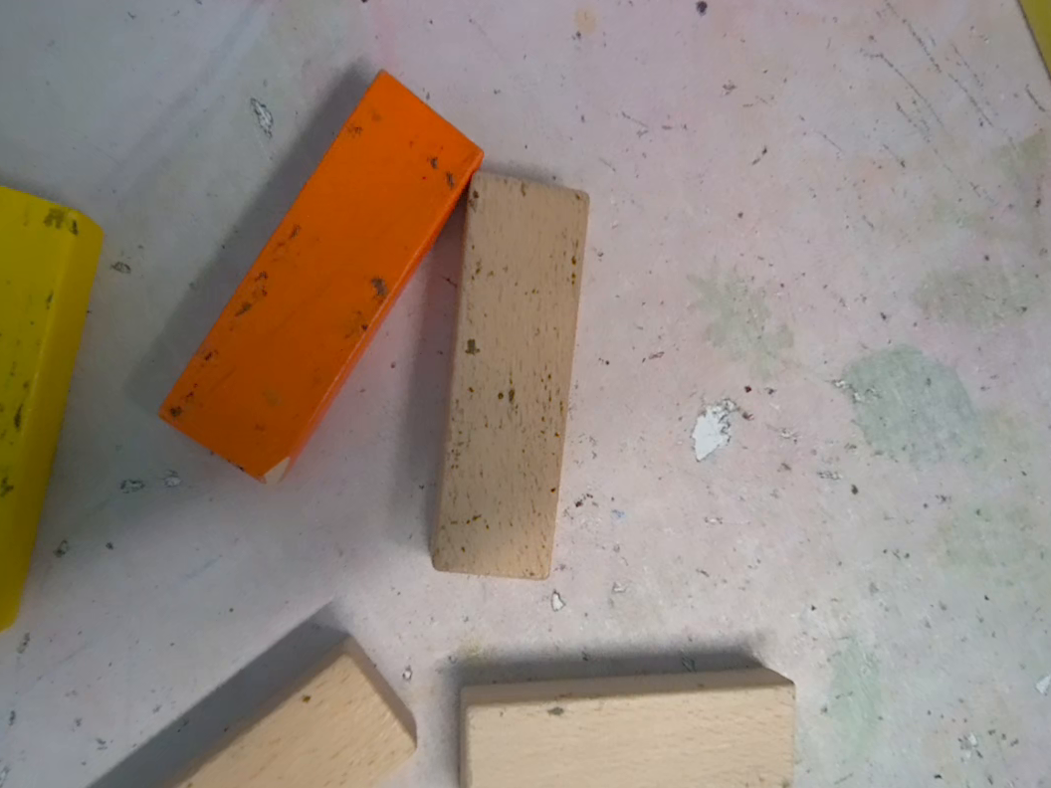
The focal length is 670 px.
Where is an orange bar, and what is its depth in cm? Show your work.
Location: (292, 332)
Opposite edges: (215, 452), (435, 113)
Size in the image = sqrt((435 - 215)^2 + (452 - 113)^2) = 404 px
True size ≈ 8.6 cm
Depth = focal length * true size / size in the image = 670 * 8.6 / 404 = 14.3 cm
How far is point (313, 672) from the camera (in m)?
0.159
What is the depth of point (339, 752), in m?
0.158
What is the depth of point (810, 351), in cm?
18.7
